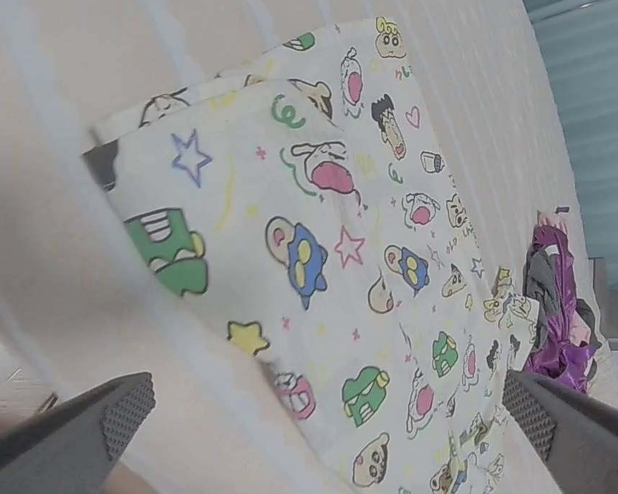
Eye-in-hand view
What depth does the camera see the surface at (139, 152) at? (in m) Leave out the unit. 0.151
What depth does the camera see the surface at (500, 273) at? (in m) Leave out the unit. 0.516
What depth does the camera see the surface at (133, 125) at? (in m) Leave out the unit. 0.151
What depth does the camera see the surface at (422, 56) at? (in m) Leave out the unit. 0.389
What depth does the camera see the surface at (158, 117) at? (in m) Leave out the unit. 0.157
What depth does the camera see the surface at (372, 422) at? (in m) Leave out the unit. 0.270
